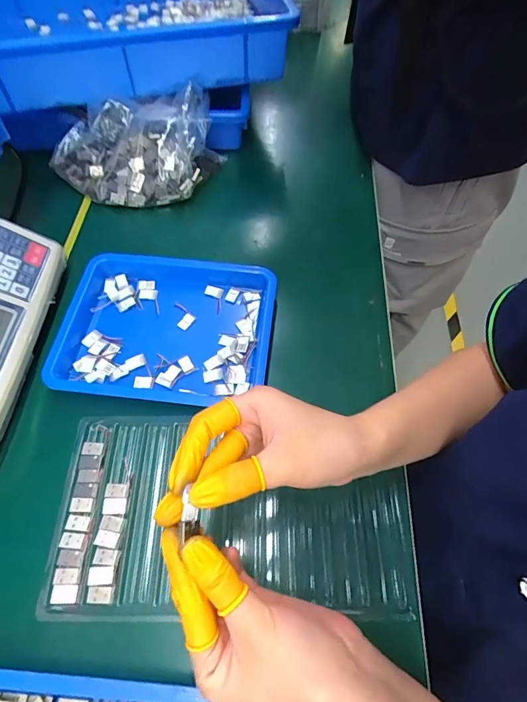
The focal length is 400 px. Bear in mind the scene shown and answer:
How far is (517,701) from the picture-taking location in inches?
7.80

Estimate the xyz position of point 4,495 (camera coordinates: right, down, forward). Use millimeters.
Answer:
(-233, 130, 356)

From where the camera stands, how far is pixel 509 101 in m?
0.447

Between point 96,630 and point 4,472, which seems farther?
point 4,472

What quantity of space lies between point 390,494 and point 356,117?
53.9 centimetres

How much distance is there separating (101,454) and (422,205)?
1.695 ft

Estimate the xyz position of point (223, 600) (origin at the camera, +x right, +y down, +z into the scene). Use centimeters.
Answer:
(-2.1, 13.1, 20.8)

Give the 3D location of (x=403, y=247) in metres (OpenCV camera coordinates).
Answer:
(0.223, -0.165, 0.631)

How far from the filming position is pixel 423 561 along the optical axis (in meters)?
0.317

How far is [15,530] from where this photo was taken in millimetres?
347

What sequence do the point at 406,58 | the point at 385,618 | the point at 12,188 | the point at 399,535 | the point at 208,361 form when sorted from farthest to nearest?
the point at 12,188
the point at 406,58
the point at 208,361
the point at 399,535
the point at 385,618

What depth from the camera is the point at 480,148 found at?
1.598 ft

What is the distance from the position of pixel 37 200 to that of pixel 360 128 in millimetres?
508

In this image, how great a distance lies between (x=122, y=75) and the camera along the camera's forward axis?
1.631 ft

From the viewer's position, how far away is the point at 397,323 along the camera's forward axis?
0.840m

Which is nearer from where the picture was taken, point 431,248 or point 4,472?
point 4,472

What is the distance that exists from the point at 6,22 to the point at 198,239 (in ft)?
1.528

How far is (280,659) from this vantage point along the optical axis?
195 mm

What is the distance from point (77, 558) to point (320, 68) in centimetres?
92.5

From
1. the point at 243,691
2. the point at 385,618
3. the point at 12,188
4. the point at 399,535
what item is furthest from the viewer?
the point at 12,188

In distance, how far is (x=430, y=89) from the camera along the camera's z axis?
1.610ft

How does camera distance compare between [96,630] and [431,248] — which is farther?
[431,248]

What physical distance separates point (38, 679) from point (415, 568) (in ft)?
0.951
